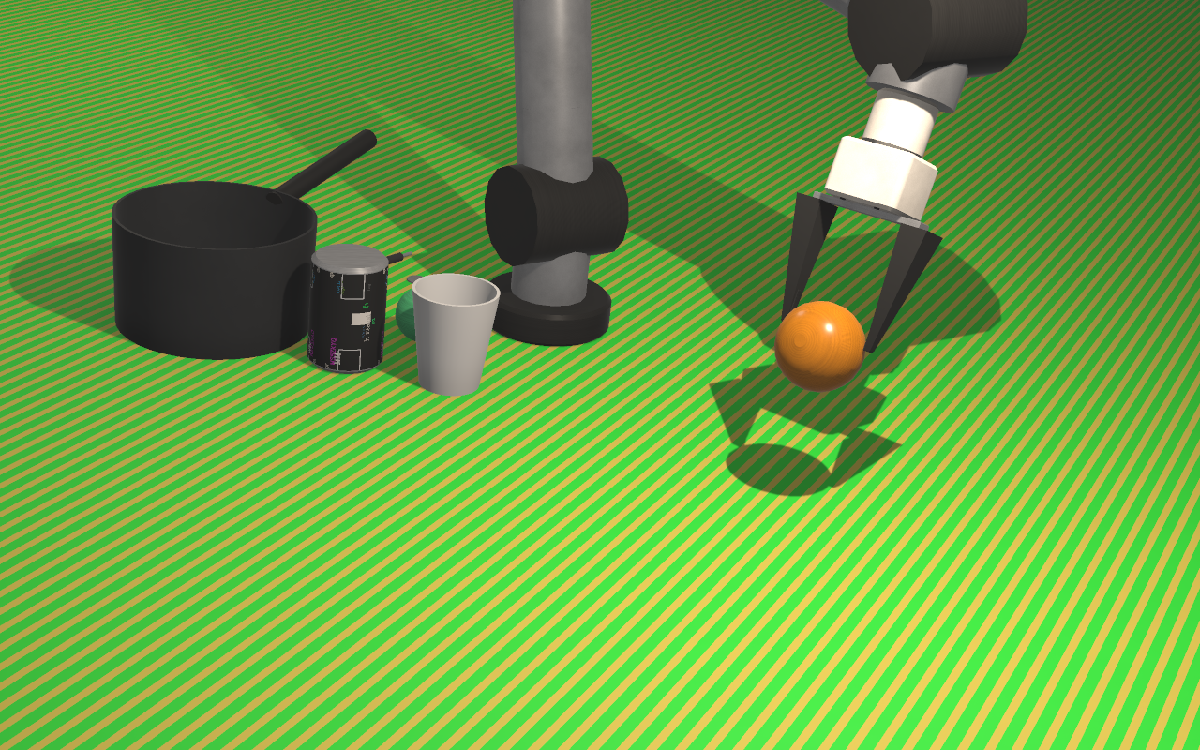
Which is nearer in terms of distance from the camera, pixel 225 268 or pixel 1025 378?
pixel 225 268

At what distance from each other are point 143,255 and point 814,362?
65.6cm

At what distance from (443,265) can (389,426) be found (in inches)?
16.66

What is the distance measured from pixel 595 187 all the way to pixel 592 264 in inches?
10.29

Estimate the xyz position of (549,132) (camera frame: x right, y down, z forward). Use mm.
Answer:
(-50, -243, 1858)

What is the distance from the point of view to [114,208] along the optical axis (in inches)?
71.50

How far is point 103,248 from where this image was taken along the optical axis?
6.650 feet

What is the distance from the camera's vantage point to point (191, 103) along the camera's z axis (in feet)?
8.38

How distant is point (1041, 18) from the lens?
3671 mm

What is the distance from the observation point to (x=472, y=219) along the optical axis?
2.24 m

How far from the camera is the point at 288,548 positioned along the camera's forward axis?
1.48m

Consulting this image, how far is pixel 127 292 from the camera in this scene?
1.79 m

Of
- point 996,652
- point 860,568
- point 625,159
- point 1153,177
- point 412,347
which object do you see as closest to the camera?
point 996,652

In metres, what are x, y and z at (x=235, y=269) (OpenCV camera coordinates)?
(-0.346, -0.100, 1.757)

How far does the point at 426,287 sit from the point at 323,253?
10.3cm

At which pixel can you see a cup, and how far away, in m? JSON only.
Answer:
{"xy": [453, 330], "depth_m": 1.736}

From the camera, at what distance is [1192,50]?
3.55m

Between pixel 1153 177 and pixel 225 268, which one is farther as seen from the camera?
pixel 1153 177
